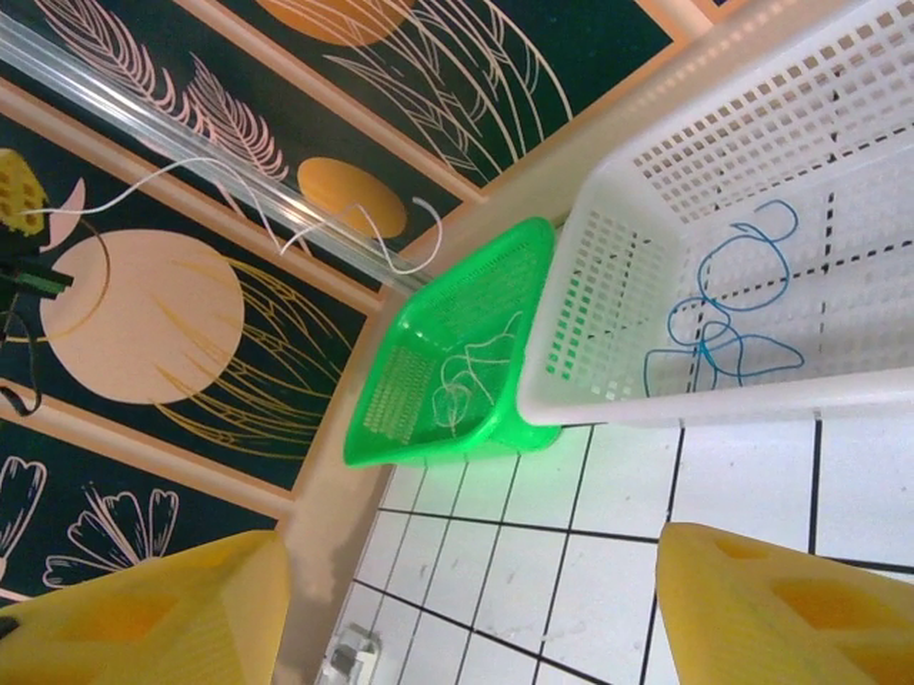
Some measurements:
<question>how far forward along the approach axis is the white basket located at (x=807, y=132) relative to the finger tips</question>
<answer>36.1 centimetres from the fingertips.</answer>
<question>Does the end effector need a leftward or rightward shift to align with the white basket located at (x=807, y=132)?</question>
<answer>The answer is right.</answer>
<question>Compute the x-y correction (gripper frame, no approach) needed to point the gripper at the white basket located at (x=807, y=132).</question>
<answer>Move 24.8 centimetres right and 3.3 centimetres up.</answer>
